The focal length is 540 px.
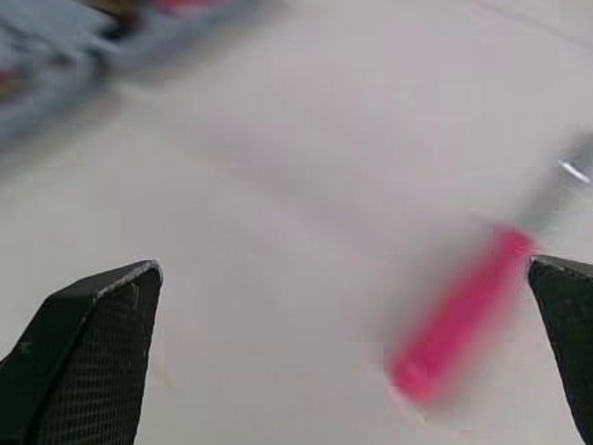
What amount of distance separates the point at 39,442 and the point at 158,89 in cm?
26.2

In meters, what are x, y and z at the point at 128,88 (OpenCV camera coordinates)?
(-0.093, -0.074, 0.296)

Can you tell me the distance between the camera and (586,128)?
0.925 feet

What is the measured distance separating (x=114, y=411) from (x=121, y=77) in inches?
10.03

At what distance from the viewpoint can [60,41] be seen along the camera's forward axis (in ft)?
0.954

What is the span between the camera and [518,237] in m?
0.220

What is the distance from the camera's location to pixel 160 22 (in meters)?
0.311

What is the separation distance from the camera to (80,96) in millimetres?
280

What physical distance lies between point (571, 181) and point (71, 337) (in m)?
0.255

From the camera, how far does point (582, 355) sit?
0.275 feet

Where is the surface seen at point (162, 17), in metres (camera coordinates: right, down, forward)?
(-0.079, -0.120, 0.315)

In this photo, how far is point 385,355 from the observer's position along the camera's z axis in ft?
0.695

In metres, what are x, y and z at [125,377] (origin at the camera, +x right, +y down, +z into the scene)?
(-0.026, 0.024, 0.082)

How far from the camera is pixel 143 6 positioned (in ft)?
1.046

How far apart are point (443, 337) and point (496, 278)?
3.5 centimetres

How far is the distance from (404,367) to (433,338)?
0.049 feet

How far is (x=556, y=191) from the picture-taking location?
10.13 inches

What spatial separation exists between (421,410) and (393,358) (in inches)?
0.92
